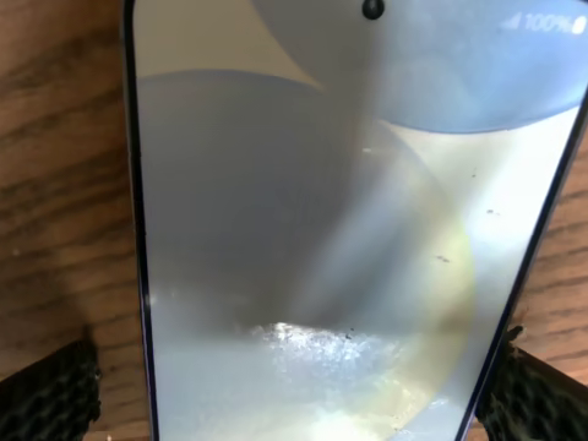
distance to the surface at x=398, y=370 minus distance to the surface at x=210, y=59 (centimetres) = 2.6
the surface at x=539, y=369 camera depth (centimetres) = 8.0
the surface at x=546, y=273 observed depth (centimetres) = 9.0
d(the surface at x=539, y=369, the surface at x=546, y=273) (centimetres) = 2.2
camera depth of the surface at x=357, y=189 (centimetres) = 7.3
